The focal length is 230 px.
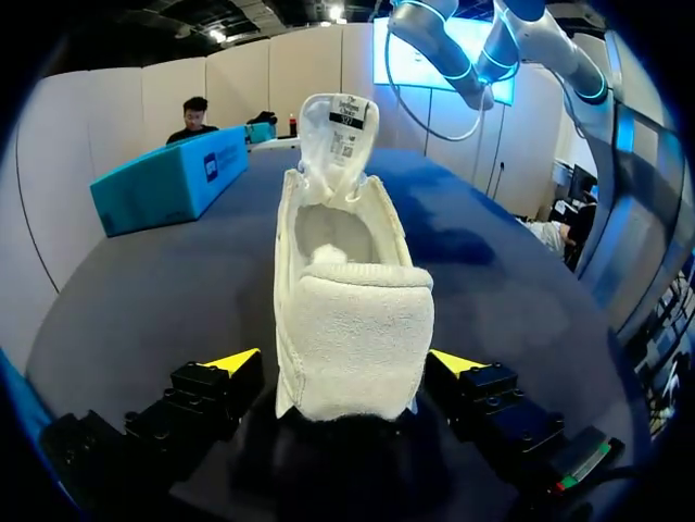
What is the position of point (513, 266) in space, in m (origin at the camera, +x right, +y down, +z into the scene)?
(0.234, 0.001, 0.260)

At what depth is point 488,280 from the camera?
0.782ft

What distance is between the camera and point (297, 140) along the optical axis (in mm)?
1527

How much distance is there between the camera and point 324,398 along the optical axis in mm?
69

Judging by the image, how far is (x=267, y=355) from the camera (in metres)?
0.16

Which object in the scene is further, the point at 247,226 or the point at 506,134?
the point at 506,134

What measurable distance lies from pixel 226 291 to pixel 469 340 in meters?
0.24

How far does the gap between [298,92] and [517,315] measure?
2.38 metres

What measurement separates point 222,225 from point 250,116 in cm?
229.1

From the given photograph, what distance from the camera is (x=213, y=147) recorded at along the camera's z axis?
0.38 m

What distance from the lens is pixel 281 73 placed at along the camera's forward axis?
1.58 m

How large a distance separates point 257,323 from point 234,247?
13.8 centimetres

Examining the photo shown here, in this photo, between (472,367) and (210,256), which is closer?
(472,367)

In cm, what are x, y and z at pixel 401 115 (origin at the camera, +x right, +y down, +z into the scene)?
(50.8, -137.2, 172.6)

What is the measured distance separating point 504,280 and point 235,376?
0.962 ft

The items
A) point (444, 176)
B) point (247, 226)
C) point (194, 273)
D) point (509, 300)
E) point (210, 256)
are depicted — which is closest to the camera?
point (509, 300)

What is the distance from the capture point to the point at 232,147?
486 millimetres

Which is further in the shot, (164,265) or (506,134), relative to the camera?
(506,134)

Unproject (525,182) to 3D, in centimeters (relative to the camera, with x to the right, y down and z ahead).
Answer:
(201.4, -94.6, 186.3)

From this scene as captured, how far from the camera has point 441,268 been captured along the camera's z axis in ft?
0.83

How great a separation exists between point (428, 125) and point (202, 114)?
6.310 ft

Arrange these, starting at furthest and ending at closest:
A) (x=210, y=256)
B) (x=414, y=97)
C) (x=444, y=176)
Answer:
(x=414, y=97) → (x=444, y=176) → (x=210, y=256)

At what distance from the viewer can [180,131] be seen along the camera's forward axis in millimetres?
1237
